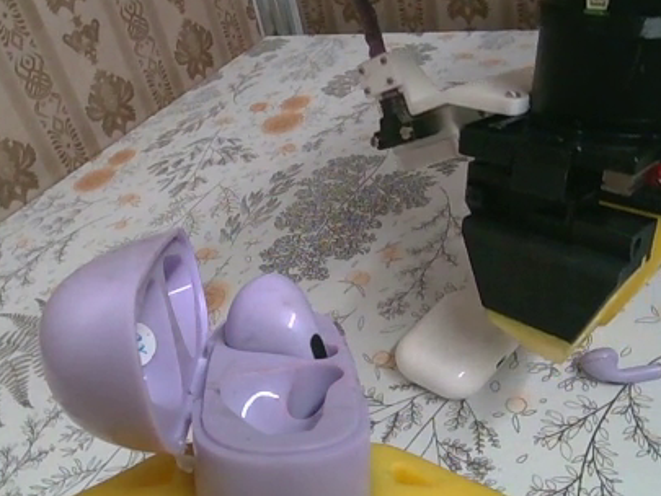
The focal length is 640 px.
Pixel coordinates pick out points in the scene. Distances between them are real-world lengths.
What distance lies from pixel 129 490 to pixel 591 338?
285 millimetres

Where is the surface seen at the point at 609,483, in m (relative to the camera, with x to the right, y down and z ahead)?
(0.108, 0.092, 0.256)

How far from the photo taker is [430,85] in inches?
10.72

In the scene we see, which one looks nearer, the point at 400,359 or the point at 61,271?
the point at 400,359

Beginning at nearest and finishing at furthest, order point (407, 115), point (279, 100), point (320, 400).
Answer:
point (320, 400)
point (407, 115)
point (279, 100)

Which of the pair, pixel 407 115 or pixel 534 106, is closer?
pixel 534 106

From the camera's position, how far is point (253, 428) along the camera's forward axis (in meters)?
0.07

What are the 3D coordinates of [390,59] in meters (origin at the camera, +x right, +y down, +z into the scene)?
(0.025, -0.080, 0.274)

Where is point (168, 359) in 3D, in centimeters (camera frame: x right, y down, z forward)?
(-2.0, 1.4, 7.5)

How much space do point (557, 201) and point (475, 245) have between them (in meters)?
0.04

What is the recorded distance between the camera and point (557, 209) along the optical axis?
0.23 m

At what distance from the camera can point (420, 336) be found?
312mm

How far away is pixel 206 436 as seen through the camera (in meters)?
0.07

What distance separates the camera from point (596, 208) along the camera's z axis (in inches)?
8.88

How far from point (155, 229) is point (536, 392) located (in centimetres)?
30.3

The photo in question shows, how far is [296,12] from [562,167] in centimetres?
70.2

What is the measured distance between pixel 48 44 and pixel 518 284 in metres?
0.54

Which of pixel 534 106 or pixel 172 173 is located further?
pixel 172 173

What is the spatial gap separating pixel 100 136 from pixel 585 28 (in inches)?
22.11

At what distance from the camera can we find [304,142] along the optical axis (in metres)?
0.55

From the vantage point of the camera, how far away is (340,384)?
0.259 feet

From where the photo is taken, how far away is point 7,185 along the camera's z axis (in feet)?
1.92

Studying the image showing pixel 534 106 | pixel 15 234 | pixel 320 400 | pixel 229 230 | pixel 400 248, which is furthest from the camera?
pixel 15 234
